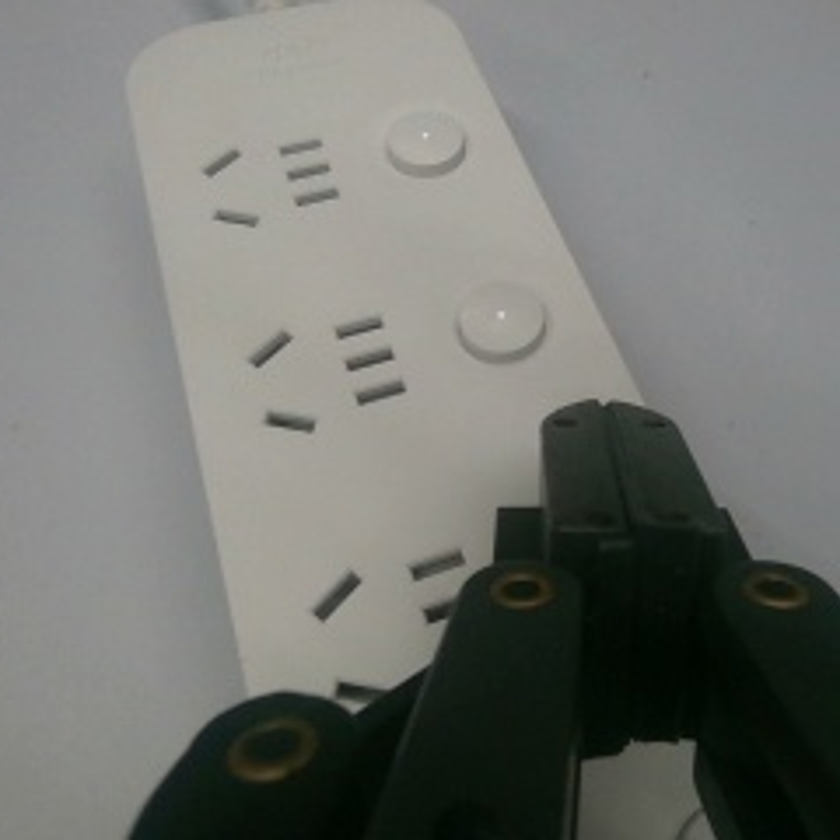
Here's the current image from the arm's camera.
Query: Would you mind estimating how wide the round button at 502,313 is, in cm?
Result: 1.4
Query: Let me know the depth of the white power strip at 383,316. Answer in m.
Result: 0.124
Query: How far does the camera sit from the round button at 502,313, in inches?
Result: 4.9
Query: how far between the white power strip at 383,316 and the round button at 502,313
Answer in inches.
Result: 0.8
